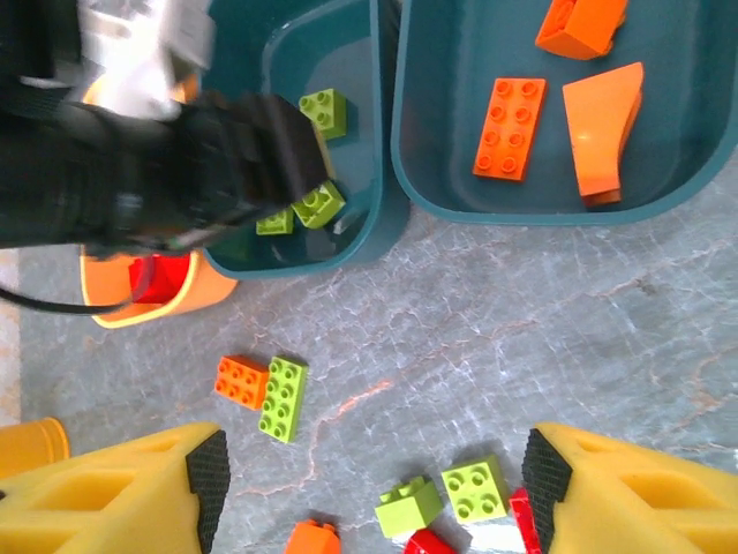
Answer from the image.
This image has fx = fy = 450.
(1) If the camera had to face away from the orange lego located at (516, 103), which way would it rotate, right or left?
Solution: left
(2) For someone standing behind the camera and facing the same way, is the green square brick located at (285, 386) to their left or right of the orange lego located at (516, 103)?
Solution: left
